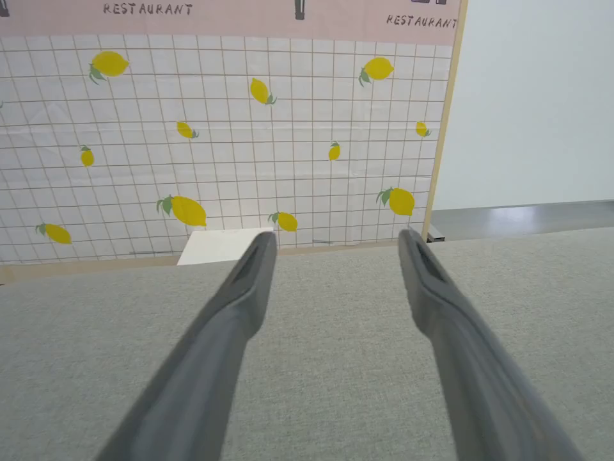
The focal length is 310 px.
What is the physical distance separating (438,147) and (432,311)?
2.776 ft

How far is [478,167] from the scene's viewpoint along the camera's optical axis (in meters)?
1.05

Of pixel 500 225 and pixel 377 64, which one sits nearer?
pixel 377 64

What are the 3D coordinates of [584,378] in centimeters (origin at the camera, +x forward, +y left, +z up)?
(21.1, -20.1, -10.8)

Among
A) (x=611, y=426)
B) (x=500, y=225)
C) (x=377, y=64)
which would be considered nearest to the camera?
(x=611, y=426)

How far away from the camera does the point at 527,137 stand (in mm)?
1019

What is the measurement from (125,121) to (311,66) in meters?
0.44

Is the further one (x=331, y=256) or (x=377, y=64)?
(x=377, y=64)

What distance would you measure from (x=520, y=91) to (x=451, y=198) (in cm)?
40.5

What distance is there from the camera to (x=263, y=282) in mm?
94

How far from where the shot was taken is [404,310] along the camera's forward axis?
0.924 feet

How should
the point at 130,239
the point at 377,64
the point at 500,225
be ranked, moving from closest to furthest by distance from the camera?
the point at 377,64
the point at 130,239
the point at 500,225

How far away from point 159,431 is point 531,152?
1.33 meters

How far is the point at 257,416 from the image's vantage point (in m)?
0.20

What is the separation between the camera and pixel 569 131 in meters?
1.02

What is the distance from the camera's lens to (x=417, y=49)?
2.311 ft

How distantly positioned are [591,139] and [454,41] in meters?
0.79

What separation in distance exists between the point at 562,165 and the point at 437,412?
4.258 feet

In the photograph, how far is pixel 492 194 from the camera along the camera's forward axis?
1.11 metres

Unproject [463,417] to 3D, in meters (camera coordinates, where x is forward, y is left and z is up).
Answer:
(0.060, -0.031, -0.037)

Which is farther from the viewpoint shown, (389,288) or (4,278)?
(4,278)

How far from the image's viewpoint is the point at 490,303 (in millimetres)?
286

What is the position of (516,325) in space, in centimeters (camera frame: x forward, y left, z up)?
(25.9, -18.0, -8.2)
